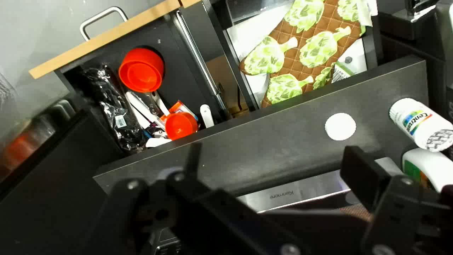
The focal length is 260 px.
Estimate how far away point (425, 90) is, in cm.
45.7
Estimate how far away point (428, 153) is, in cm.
49.1
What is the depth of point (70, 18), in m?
0.601
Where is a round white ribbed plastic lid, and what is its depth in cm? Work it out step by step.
Location: (340, 126)
Edges: (327, 133), (353, 120)
Span in pixels = sqrt((353 - 327)^2 + (133 - 120)^2) = 29 px
True span: about 5.4 cm
Distance from the camera = focal length * true span / span in pixels = 260 * 5.4 / 29 = 48.4 cm
